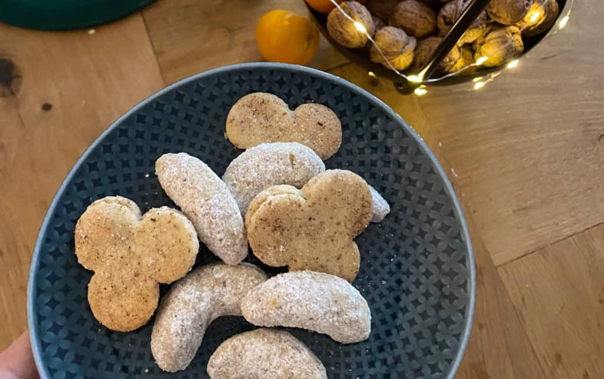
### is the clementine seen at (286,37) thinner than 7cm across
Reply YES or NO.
YES

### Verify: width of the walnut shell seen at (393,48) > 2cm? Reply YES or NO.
YES

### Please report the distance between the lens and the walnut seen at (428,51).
Looking through the camera, the walnut seen at (428,51) is about 65.0cm away.

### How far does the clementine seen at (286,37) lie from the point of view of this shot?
The clementine seen at (286,37) is at a depth of 68.7cm.

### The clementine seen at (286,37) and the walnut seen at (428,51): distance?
A string stretched from the clementine seen at (286,37) to the walnut seen at (428,51) would measure 12.0cm.

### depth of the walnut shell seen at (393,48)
The estimated depth of the walnut shell seen at (393,48) from the camera is 63.9cm.

